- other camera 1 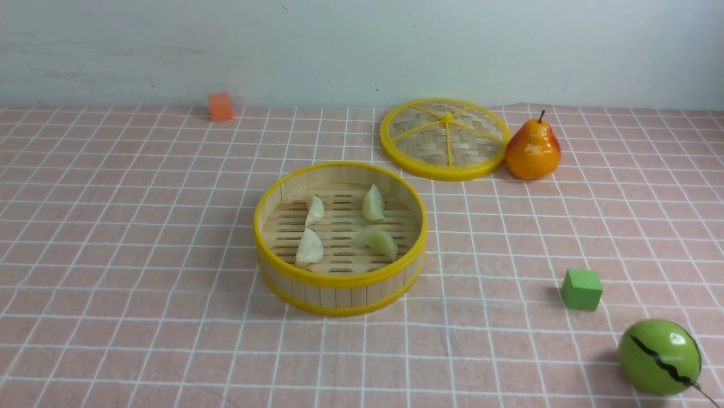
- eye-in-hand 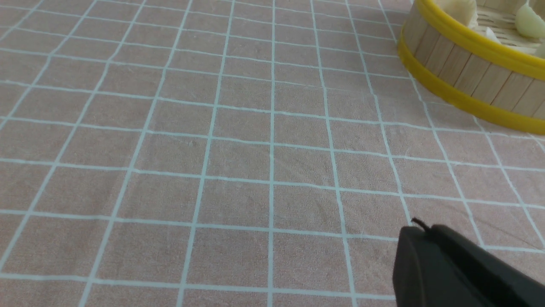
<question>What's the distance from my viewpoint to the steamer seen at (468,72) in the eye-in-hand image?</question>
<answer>The camera is 34.3 cm from the steamer seen at (468,72) in the eye-in-hand image.</answer>
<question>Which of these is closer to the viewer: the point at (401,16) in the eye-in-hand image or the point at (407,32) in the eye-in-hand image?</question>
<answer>Pretty sure it's the point at (407,32) in the eye-in-hand image.</answer>
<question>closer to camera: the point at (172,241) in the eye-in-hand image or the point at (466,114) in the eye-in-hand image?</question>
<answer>It looks like the point at (172,241) in the eye-in-hand image is nearer.</answer>
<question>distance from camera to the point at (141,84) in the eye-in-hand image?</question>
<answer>Close to 32.5 cm.</answer>
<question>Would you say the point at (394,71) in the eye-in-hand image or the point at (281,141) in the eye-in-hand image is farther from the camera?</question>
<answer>My answer is the point at (394,71) in the eye-in-hand image.</answer>
